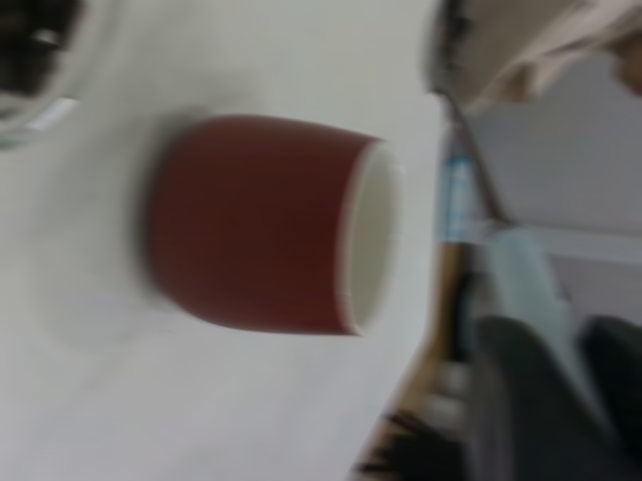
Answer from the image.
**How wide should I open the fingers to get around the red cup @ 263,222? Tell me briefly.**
11.5 centimeters wide.

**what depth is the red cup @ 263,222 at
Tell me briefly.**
Close to 27.0 centimeters.

